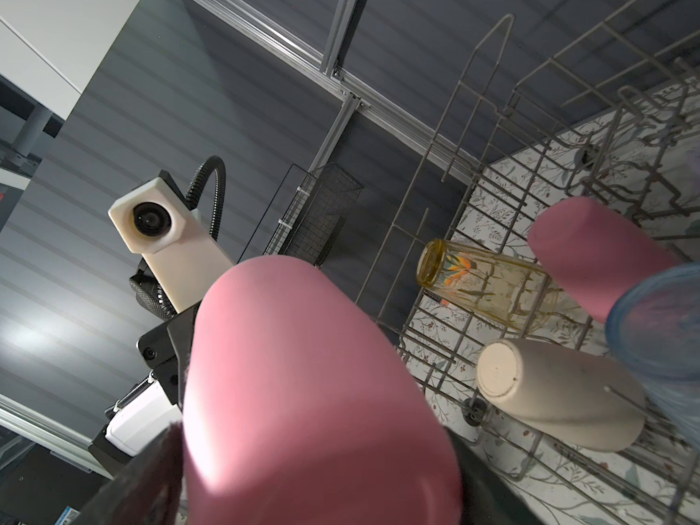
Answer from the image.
The TCP must translate sideways to align with the beige cup at (556, 397), by 20 cm to the right.
In the tool frame, the pink cup at (301, 402) is offset from the fingertips by 0 cm to the left, 3 cm up and 2 cm back.
